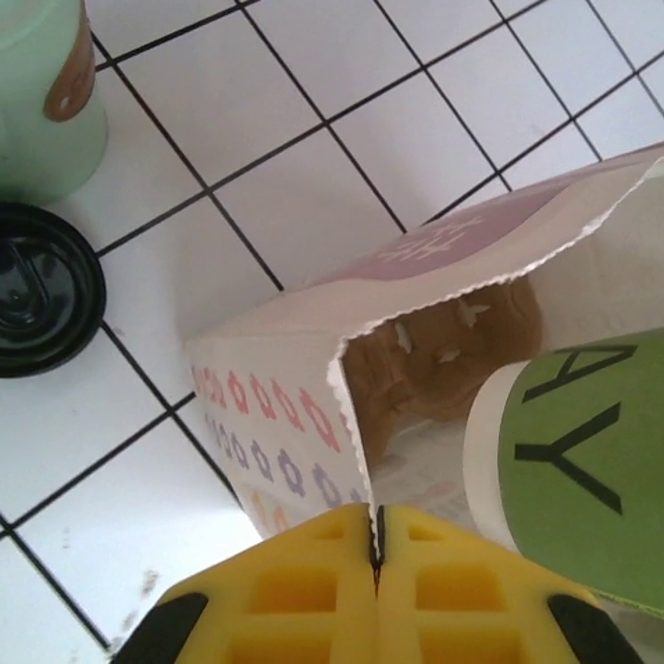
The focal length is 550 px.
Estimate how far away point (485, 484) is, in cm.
14.8
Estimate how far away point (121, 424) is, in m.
0.31
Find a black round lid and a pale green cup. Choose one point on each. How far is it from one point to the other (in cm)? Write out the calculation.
Black round lid: pixel (11, 291), depth ≈ 28.8 cm
Pale green cup: pixel (11, 93), depth ≈ 22.2 cm
Offset across the image ≈ 8.7 cm
Depth offset = 28.8 - 22.2 = 6.6 cm
Distance = √(offset across the image² + depth offset²) = √(8.7² + 6.6²) = 10.9 cm
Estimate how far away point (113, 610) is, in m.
0.30
